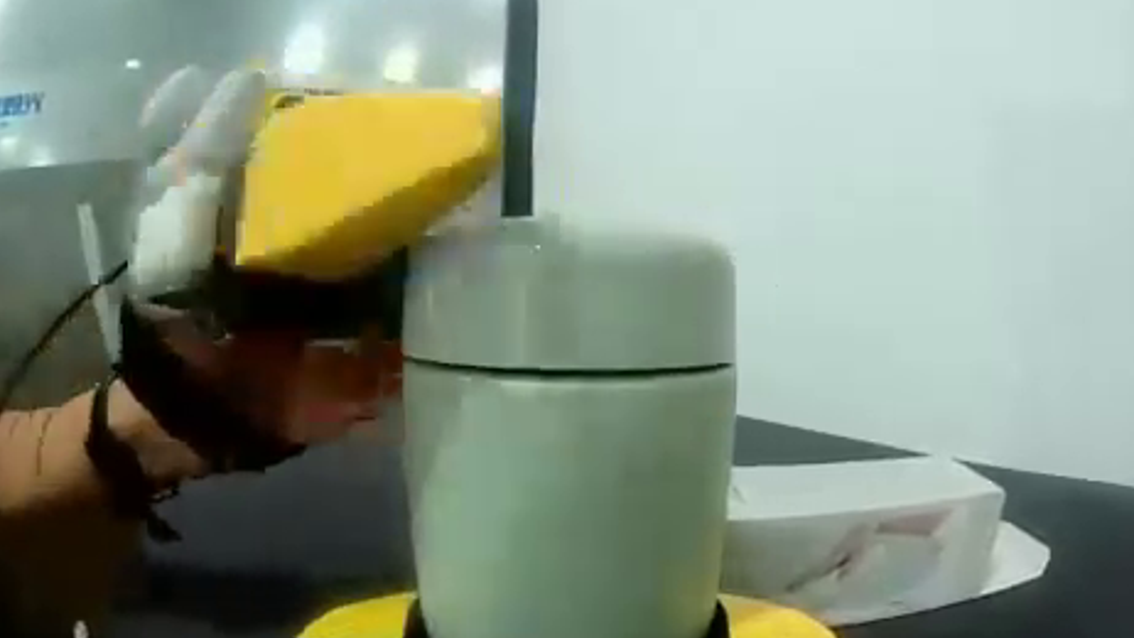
[request] What size is the lid along its longest edge?
[reply] 5.0 cm
[request] Say the depth of the lid.
[reply] 6.6 cm
[request] Planning a pinch grasp on the lid: how wide is it?
[reply] 1.9 cm
